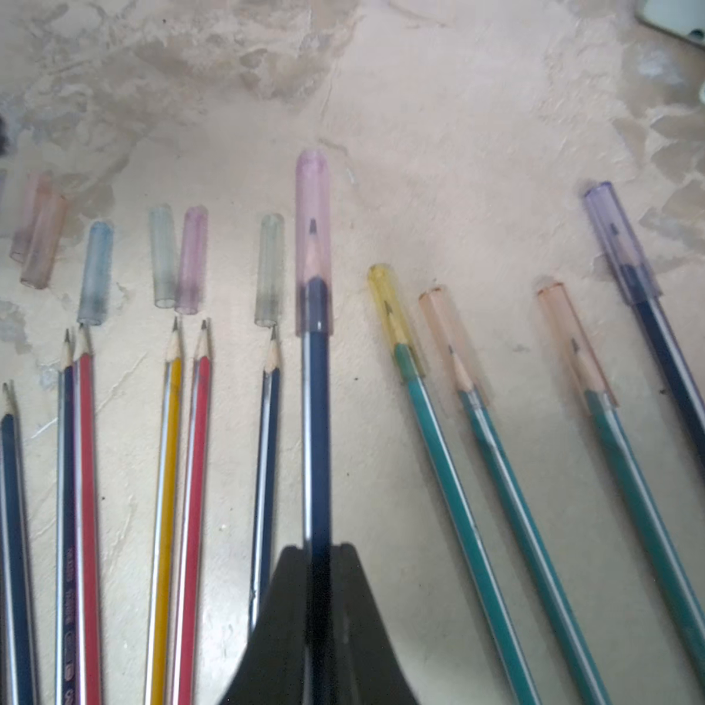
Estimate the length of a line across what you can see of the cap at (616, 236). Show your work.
Physical span ≈ 4.7 cm
Endpoints: (595, 186), (644, 300)
Apparent span = √((644 - 595)² + (300 - 186)²) = 124 px
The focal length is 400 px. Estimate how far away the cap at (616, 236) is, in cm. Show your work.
Depth = focal length × physical span / apparent span = 400 × 4.7 / 124 = 15.2 cm
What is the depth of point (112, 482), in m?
0.168
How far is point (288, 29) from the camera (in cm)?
21.3
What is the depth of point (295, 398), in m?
0.164
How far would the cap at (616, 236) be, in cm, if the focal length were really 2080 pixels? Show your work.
Depth = focal length × physical span / apparent span = 2080 × 4.7 / 124 = 78.8 cm
